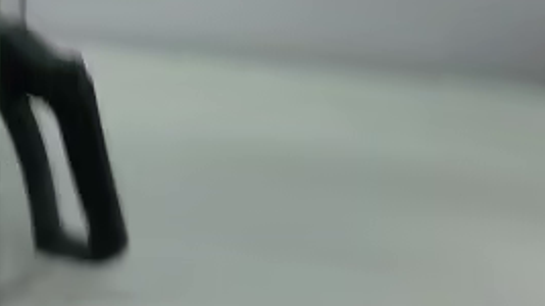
Q1. Turn this picture through a full turn: is the black handle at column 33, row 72 then on the left or right of it?
A1. Left.

Q2. If this photo were printed on thin paper and viewed from the back against a light, which side would the black handle be on, right or left?
A2. Right.

